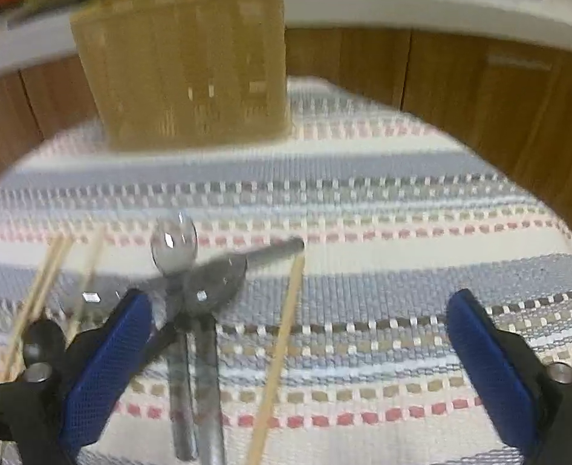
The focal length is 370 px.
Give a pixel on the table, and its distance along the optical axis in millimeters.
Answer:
(425,225), 260 millimeters

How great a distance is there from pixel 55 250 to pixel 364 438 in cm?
26.3

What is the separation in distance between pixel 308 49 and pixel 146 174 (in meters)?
0.284

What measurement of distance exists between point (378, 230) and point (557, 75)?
1.807 feet

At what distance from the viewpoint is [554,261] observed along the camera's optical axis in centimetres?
22.5

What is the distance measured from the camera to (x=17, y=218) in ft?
0.959

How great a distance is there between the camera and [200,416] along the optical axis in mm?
182

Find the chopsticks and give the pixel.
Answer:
(271, 382)

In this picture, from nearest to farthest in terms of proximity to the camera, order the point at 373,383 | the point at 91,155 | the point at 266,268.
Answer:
the point at 373,383 → the point at 266,268 → the point at 91,155

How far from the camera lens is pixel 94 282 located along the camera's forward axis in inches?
9.58

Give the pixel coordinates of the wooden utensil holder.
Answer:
(189,68)

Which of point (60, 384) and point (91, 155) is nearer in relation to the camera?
point (60, 384)

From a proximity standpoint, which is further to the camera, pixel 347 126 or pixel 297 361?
pixel 347 126

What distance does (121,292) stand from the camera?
0.237 metres

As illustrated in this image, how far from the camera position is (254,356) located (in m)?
0.205

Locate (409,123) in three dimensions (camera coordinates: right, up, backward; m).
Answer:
(0.123, 0.107, -0.344)

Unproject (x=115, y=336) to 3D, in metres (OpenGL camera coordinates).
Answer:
(-0.045, -0.028, -0.088)

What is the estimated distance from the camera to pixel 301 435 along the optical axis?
173 millimetres

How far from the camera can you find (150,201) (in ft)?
0.971

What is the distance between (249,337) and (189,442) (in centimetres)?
7.3

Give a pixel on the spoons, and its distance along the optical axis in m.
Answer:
(195, 286), 0.233 m
